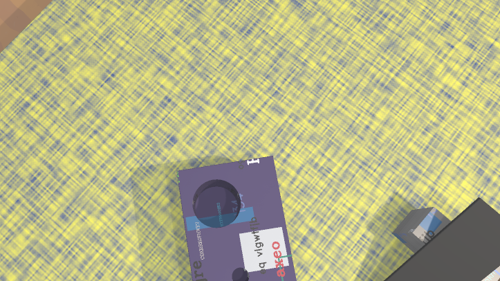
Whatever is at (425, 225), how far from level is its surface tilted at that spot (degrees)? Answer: 0°
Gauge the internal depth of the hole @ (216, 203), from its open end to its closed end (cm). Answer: 5.1 centimeters
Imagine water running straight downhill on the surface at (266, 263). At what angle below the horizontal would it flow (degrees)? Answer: 0°
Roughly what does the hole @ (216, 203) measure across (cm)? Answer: 4.3 centimeters
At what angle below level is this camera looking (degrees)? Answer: 75°
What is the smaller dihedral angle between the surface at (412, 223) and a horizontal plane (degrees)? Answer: 90°
